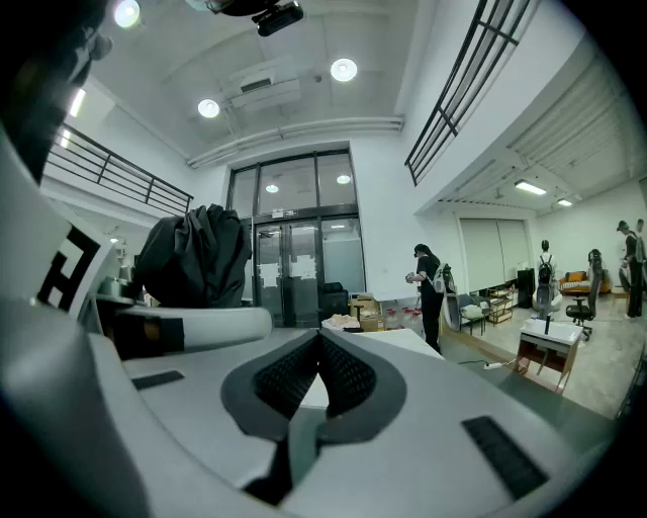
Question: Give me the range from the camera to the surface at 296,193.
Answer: Roughly 362.7 centimetres.

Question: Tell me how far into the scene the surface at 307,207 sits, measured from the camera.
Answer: Roughly 344.9 centimetres.

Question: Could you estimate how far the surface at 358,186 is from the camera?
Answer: Roughly 318.9 centimetres.

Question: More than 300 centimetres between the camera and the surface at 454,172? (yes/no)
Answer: No.

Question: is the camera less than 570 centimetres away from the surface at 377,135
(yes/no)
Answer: Yes.

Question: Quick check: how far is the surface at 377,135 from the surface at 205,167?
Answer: Roughly 509.5 centimetres.

